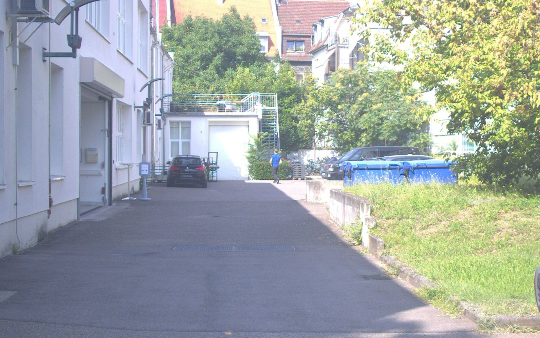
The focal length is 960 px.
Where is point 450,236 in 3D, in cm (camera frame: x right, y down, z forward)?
(281, 108, 1483)

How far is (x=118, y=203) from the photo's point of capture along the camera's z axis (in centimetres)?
2865

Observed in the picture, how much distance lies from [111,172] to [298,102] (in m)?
41.8

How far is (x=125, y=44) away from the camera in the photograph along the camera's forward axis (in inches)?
1155

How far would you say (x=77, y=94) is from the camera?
21.0 metres

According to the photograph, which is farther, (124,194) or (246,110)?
(246,110)

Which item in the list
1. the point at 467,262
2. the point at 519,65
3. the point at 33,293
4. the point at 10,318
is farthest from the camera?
the point at 519,65

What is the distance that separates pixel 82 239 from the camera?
58.5 ft

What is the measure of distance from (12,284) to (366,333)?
184 inches

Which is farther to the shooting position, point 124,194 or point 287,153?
point 287,153

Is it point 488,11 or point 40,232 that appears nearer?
point 40,232

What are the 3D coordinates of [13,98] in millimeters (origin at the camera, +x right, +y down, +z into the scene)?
(-3802, -993, 14359)

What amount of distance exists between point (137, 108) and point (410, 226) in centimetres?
2031

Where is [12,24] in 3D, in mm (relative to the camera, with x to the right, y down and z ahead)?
(-3803, -2074, 14314)

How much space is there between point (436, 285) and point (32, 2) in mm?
7361

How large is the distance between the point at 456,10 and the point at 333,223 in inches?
208

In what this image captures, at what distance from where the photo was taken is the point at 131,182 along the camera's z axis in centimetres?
3172

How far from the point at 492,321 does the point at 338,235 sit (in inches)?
404

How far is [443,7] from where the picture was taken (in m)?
18.4

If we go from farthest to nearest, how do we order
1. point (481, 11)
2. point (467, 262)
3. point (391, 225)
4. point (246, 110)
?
point (246, 110) → point (481, 11) → point (391, 225) → point (467, 262)

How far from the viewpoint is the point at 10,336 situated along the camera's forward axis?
8.18 m

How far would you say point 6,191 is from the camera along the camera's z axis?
45.7 ft

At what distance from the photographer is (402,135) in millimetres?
62028
